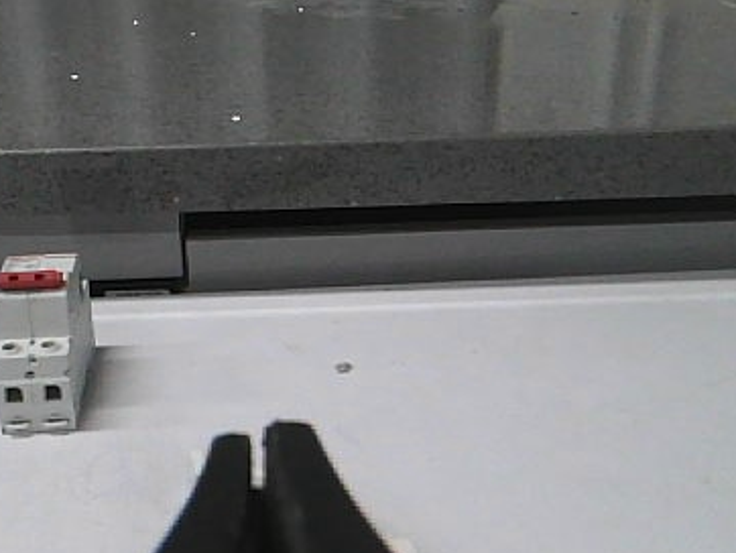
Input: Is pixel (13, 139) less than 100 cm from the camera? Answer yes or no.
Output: yes
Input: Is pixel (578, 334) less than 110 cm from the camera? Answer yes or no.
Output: yes
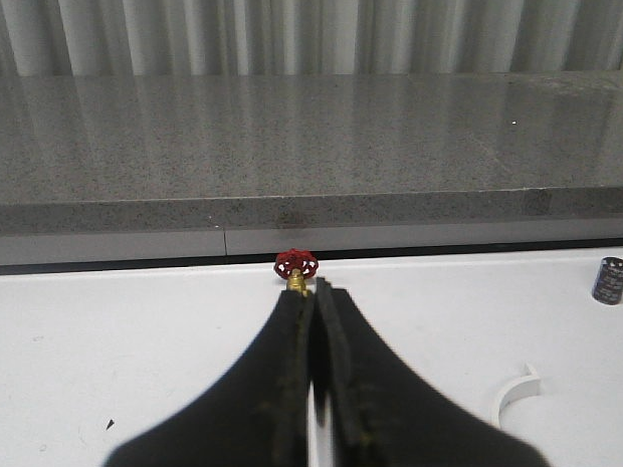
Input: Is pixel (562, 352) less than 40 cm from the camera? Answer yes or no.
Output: no
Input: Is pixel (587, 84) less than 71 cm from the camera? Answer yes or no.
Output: no
